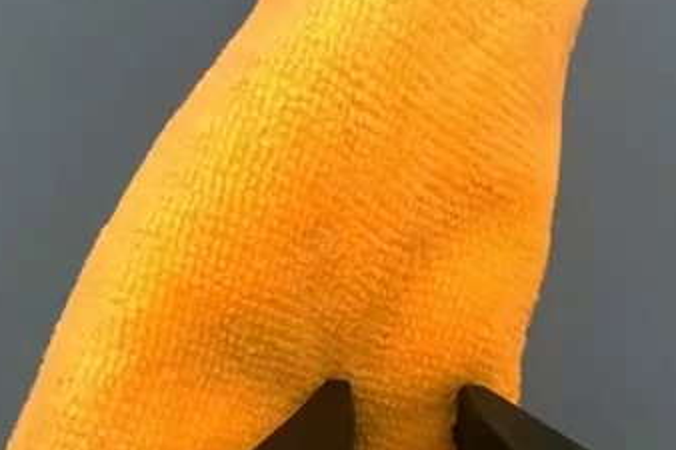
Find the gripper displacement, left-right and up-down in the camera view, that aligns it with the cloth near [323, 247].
Left: 1.3 centimetres, then up: 2.9 centimetres.

